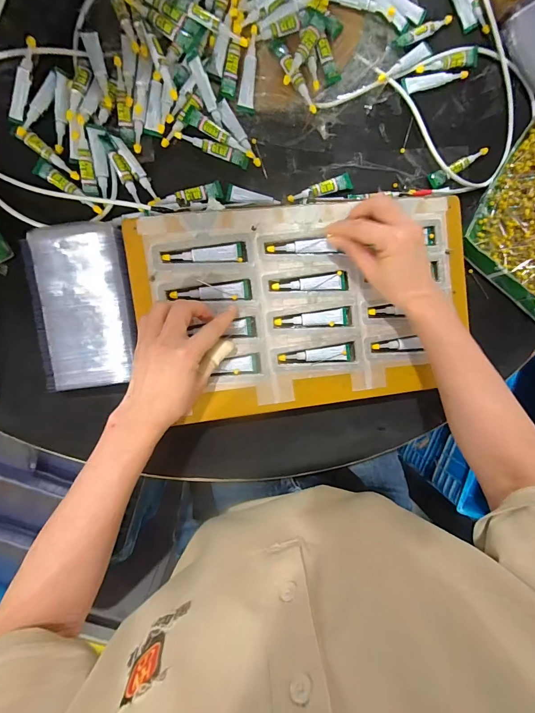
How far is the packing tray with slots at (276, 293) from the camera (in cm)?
38.7
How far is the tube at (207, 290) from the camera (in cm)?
37.6
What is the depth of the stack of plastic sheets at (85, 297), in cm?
36.9
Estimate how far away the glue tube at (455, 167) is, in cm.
44.1
